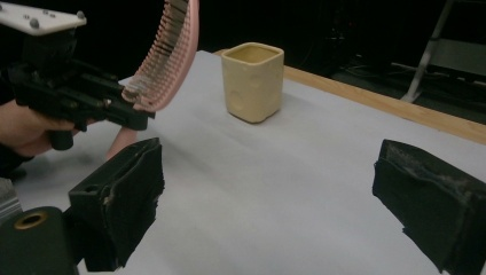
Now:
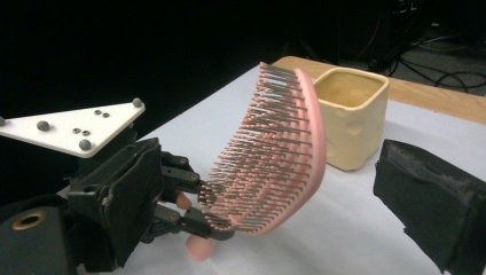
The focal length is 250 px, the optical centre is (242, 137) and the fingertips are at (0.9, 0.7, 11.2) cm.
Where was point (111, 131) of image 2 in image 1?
[56, 24]
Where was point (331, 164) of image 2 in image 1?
[241, 118]
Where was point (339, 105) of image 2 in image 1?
[244, 62]
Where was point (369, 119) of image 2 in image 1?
[266, 77]
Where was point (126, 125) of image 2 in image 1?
[68, 27]
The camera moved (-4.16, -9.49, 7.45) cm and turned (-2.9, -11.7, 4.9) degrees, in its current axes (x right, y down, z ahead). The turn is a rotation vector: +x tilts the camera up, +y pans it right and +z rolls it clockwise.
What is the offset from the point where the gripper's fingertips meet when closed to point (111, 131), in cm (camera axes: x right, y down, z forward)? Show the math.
Same point in image 1: (56, 24)
Lens distortion: small
Corrected for the turn = (56, 24) rotated by (2.9, 11.7, -4.9) degrees = (115, 36)
Disparity in y = 36 - 131 = -95 px
Pixels from centre = 36 - 137 = -101 px
Depth = (focal length × move down - pixels from centre × move ahead) / disparity = (250 × (-9.49) - (-101) × 7.45) / (-95) = (-2372.5 - (-752.45)) / (-95) = -1620.05 / (-95) = 17.1 cm
Right of the camera = (x - centre x) × depth / focal length = (111 - 242) × 17.1 / 250 = -9.0 cm
Down from the camera = (y - centre y) × depth / focal length = (131 - 137) × 17.1 / 250 = -0.4 cm
Offset = (right, down, depth) - fingertips = (-9.0, -0.4, 17.1) - (0.9, 0.7, 11.2) = (-9.9, -1.1, 5.9) cm
Between the fingers? no
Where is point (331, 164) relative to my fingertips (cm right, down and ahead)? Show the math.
Same point in image 1: (241, 118)
Lens distortion: small
Corrected for the turn = (241, 118) rotated by (2.9, 11.7, -4.9) degrees = (291, 103)
Disparity in y = 103 - 164 = -61 px
Pixels from centre = 103 - 137 = -34 px
Depth = (focal length × move down - pixels from centre × move ahead) / disparity = (250 × (-9.49) - (-34) × 7.45) / (-61) = (-2372.5 - (-253.3)) / (-61) = -2119.2 / (-61) = 34.7 cm
Right of the camera = (x - centre x) × depth / focal length = (331 - 242) × 34.7 / 250 = 12.4 cm
Down from the camera = (y - centre y) × depth / focal length = (164 - 137) × 34.7 / 250 = 3.7 cm
Offset = (right, down, depth) - fingertips = (12.4, 3.7, 34.7) - (0.9, 0.7, 11.2) = (11.5, 3.0, 23.5) cm
Between the fingers? no
